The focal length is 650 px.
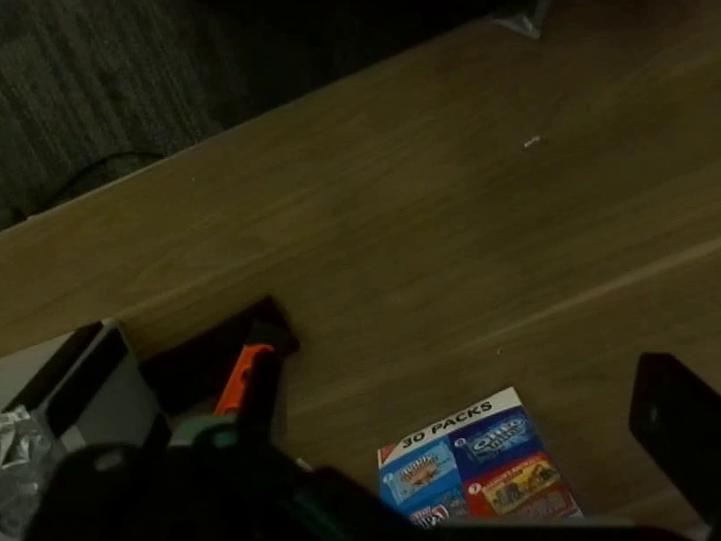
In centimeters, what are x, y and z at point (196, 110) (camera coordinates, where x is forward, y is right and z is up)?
(130.3, -33.0, 32.1)

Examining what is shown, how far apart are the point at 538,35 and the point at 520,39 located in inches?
0.67

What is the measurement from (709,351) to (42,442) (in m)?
0.639

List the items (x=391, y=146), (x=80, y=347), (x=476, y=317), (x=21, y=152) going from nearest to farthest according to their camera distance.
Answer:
(x=80, y=347) < (x=391, y=146) < (x=476, y=317) < (x=21, y=152)

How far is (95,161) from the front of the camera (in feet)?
4.345

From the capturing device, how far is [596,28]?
60.3 cm

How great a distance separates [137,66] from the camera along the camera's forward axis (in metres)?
1.275

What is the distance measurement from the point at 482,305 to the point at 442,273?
54 mm

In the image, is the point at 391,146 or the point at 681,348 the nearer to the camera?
the point at 391,146

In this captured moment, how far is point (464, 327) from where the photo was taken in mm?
675

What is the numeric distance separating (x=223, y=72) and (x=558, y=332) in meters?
0.894

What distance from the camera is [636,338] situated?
0.685 meters

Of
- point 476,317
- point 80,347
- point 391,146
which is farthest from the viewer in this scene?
point 476,317

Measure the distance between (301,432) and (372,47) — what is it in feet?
2.788

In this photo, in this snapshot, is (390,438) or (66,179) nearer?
(390,438)

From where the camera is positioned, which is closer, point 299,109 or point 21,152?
point 299,109

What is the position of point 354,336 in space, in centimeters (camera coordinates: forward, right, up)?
(67.6, -0.7, -6.9)

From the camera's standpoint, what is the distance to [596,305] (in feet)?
2.200

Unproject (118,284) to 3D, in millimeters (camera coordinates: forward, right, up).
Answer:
(651, -246, -14)

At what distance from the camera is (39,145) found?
131.2cm

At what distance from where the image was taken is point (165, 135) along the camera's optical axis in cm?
131.4

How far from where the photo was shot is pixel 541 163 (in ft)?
2.076

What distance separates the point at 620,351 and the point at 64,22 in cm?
115.9
